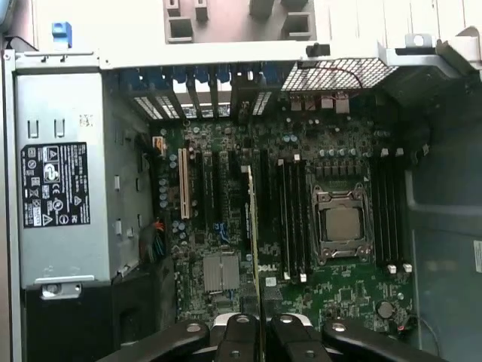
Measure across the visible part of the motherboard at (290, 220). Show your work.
Actual size ≈ 30.5 cm
Opposite edges: (165, 230), (402, 212)
Apparent size = √((402 − 165)² + (230 − 212)²) = 238 px
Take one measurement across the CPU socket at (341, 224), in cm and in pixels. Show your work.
Actual size ≈ 8.4 cm
Opposite edges: (339, 192), (344, 257)
Apparent size = √((344 − 339)² + (257 − 192)²) = 65 px
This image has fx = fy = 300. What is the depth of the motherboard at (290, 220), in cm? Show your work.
Depth = focal length × actual size / apparent size = 300 × 30.5 / 238 = 38.4 cm
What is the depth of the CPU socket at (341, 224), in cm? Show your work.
Depth = focal length × actual size / apparent size = 300 × 8.4 / 65 = 38.8 cm
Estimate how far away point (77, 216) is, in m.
0.229
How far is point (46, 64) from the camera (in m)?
0.227
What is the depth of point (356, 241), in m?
0.381
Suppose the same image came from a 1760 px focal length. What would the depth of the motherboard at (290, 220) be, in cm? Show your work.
Depth = focal length × actual size / apparent size = 1760 × 30.5 / 238 = 225.5 cm
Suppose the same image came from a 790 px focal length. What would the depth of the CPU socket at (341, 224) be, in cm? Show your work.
Depth = focal length × actual size / apparent size = 790 × 8.4 / 65 = 102.1 cm
